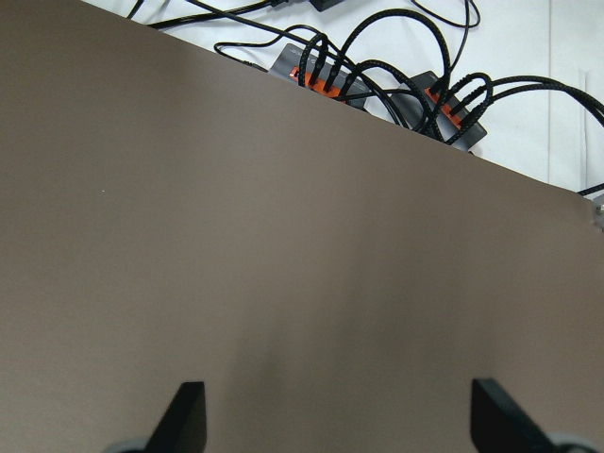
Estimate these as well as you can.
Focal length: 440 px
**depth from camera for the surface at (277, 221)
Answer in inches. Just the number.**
11.9

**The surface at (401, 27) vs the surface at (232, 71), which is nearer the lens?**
surface at (232, 71)

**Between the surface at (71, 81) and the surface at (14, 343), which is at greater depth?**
surface at (71, 81)

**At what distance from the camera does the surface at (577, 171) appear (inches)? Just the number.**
20.2

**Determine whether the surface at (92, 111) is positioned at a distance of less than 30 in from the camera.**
Yes.

